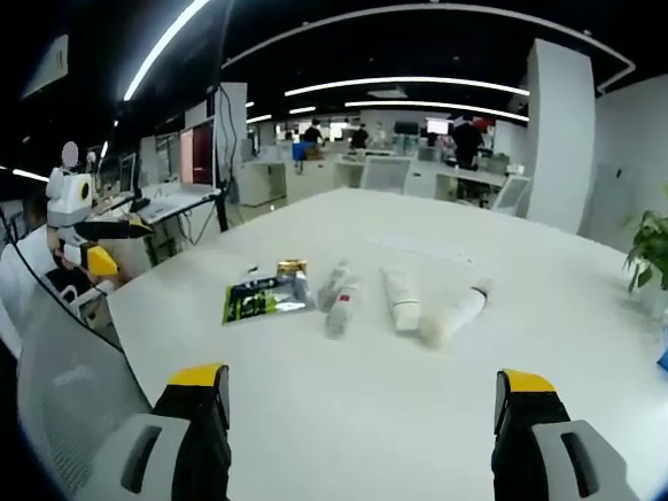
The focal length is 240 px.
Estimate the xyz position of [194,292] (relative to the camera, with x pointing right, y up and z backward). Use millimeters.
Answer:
(-291, -83, -438)

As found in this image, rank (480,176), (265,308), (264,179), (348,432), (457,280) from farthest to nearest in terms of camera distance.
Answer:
(264,179), (480,176), (457,280), (265,308), (348,432)

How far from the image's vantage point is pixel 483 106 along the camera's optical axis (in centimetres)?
402.1

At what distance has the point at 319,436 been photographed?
0.638 ft

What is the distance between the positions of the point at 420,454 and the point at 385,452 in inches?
1.42

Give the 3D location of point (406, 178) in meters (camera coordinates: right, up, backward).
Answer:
(0.636, 0.642, -2.017)

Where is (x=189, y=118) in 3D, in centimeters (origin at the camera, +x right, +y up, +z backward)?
(-320.5, 286.1, -403.5)

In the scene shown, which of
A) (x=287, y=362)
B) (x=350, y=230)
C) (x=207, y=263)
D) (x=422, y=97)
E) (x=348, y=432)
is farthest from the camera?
(x=422, y=97)

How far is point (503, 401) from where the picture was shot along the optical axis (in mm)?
63

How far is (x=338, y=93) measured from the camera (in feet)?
16.20

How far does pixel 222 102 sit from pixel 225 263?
498.0 centimetres

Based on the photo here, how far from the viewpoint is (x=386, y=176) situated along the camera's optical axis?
1.94 meters

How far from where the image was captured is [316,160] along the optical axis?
3.04m

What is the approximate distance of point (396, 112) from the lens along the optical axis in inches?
194.20

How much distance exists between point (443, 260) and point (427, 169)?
2.15 m

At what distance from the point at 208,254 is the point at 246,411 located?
482 mm

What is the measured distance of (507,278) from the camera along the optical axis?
1.410ft

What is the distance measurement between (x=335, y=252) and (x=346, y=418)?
0.40 metres

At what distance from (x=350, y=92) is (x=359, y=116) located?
0.67 m

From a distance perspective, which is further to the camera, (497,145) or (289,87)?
(289,87)

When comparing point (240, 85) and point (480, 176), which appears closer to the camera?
point (480, 176)

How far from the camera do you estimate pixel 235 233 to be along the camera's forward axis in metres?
0.72
